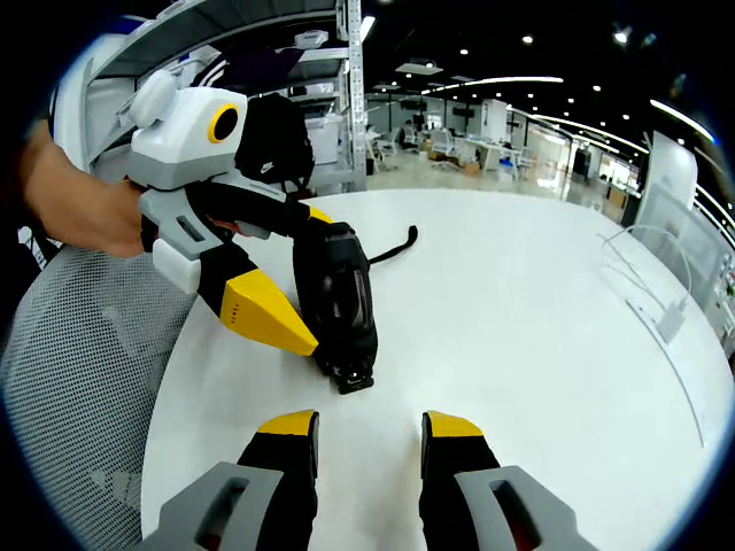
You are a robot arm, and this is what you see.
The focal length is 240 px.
Say how far the spot at (471,107) is from the spot at (438,94).
(A) 6.0 ft (B) 2.8 ft
B
Compute the norm of the vector from the spot at (427,167) to the spot at (271,367).
(A) 14.3 ft (B) 3.2 ft (C) 5.2 ft (D) 8.7 ft
A
Which has the lower depth value, the spot at (271,367) or the spot at (427,167)?
(A) the spot at (427,167) (B) the spot at (271,367)
B
I want to know how far the spot at (438,94) is from the camera.
(A) 30.1 ft (B) 9.5 ft (C) 14.0 ft (D) 20.5 ft
C
Between the spot at (358,288) and the spot at (400,138), what's closest to the camera?
(A) the spot at (358,288) (B) the spot at (400,138)
A
